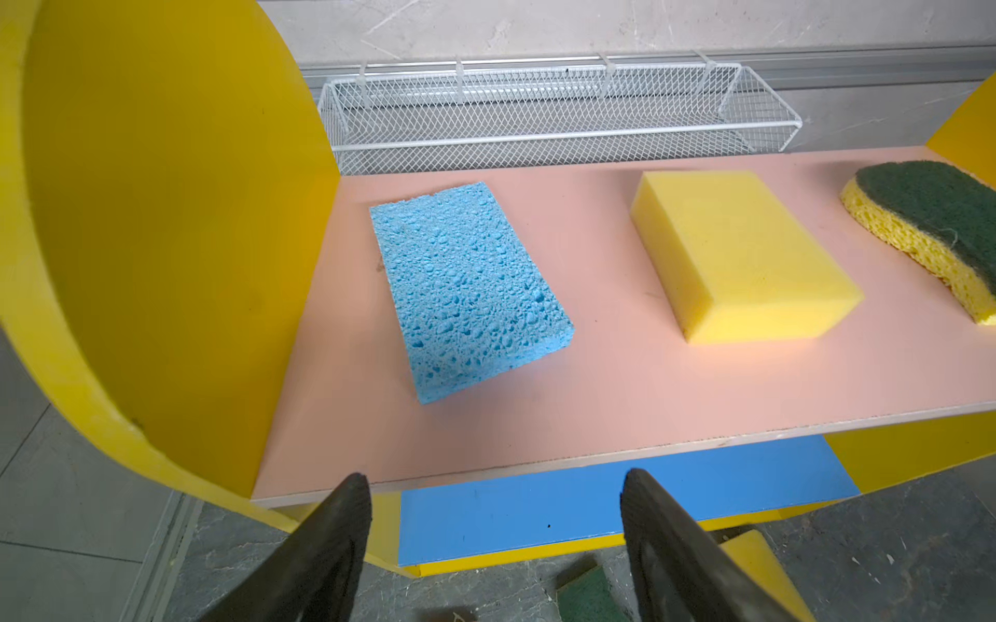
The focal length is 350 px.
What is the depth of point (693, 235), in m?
0.18
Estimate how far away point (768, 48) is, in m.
0.37
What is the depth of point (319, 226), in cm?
20.7
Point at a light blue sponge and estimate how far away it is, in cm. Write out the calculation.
Location: (463, 285)
Opposite edges: (395, 306), (538, 269)
Size in pixels = √((538 − 395)² + (306 − 269)²) = 148 px
Real size ≈ 7.3 cm
Depth = focal length × real size / size in pixels = 350 × 7.3 / 148 = 17.3 cm
